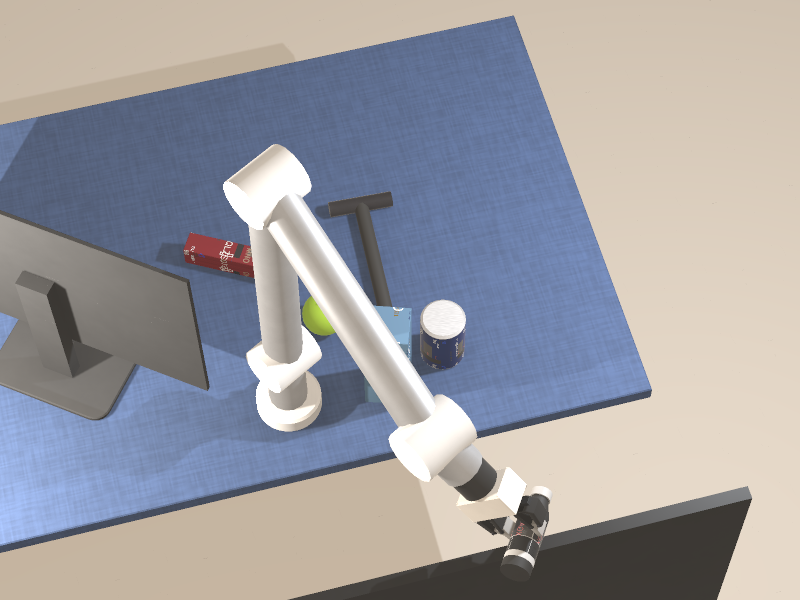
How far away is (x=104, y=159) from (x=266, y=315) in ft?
2.29

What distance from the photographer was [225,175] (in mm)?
3487

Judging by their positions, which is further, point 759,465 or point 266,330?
point 759,465

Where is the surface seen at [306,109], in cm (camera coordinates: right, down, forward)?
(-16.8, -34.2, 355.8)

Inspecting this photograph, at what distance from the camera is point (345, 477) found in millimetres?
4213

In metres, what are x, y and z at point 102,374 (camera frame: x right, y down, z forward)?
(-0.492, 0.123, 3.276)

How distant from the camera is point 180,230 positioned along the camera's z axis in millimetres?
3429

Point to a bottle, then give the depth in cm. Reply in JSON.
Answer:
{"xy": [525, 543], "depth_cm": 274.5}

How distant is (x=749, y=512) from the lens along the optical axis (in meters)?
4.17

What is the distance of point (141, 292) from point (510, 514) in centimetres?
66.5

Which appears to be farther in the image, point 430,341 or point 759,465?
point 759,465

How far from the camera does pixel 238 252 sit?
11.015 ft

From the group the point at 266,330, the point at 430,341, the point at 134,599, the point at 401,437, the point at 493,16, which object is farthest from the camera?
the point at 493,16

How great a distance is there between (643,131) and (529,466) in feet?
3.01

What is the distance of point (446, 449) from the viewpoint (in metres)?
2.64

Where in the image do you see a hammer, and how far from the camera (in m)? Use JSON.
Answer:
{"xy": [368, 236], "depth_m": 3.390}

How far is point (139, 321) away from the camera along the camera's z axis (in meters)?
3.05

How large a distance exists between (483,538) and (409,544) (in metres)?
0.15

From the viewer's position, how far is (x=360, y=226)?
340.7 cm
